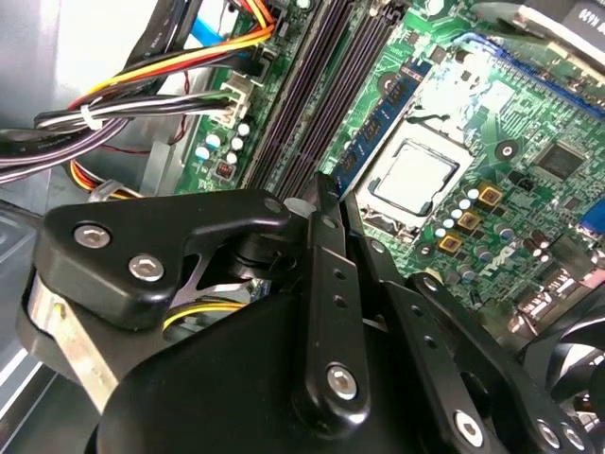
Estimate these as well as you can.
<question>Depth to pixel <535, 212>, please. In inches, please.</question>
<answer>8.7in.</answer>
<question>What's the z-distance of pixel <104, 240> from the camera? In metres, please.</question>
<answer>0.074m.</answer>
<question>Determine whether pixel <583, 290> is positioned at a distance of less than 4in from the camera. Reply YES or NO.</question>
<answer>NO.</answer>
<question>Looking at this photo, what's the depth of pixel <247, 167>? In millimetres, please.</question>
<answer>208mm.</answer>
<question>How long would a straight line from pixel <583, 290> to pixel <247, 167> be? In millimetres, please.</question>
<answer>223mm.</answer>
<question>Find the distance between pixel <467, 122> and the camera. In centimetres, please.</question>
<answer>19.5cm.</answer>
